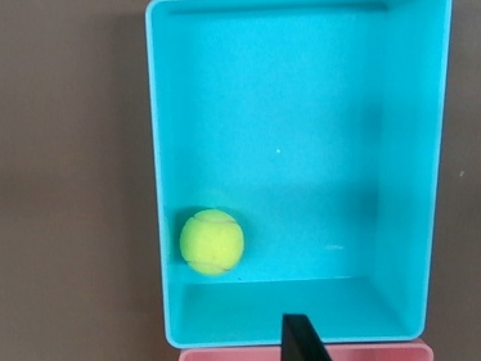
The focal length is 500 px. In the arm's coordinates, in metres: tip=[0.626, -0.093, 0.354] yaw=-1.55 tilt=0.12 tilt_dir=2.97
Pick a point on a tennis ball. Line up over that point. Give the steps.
Tennis ball: at (211, 240)
Where the gripper would land: (164, 134)
Error right in the image ~ 0.044 m
Error up in the image ~ -0.109 m
Image right, in the arm's axes = (cos(yaw), sin(yaw)) = (cos(-1.55), sin(-1.55)) = (0.021, -1.000)
Image up, in the arm's axes = (-sin(yaw), cos(yaw)) = (1.000, 0.021)
Move = error right * image right + error up * image up = 0.044 * (0.021, -1.000) + (-0.109) * (1.000, 0.021) = (-0.108, -0.046) m
Target = tip + move = (0.626, -0.093) + (-0.108, -0.046) = (0.518, -0.139) m
Distance to move = sqrt((-0.108)**2 + (-0.046)**2) = 0.117 m
Lined up before moving (within 0.02 m)? 0.117 >= 0.02, so no
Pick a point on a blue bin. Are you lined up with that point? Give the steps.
Blue bin: at (409, 168)
Where the gripper would land: (164, 134)
Error right in the image ~ 0.225 m
Error up in the image ~ -0.034 m
Image right, in the arm's axes = (cos(yaw), sin(yaw)) = (cos(-1.55), sin(-1.55)) = (0.021, -1.000)
Image up, in the arm's axes = (-sin(yaw), cos(yaw)) = (1.000, 0.021)
Move = error right * image right + error up * image up = 0.225 * (0.021, -1.000) + (-0.034) * (1.000, 0.021) = (-0.029, -0.226) m
Target = tip + move = (0.626, -0.093) + (-0.029, -0.226) = (0.597, -0.319) m
Distance to move = sqrt((-0.029)**2 + (-0.226)**2) = 0.228 m
Lined up (within 0.02 m)? 0.228 >= 0.02, so no
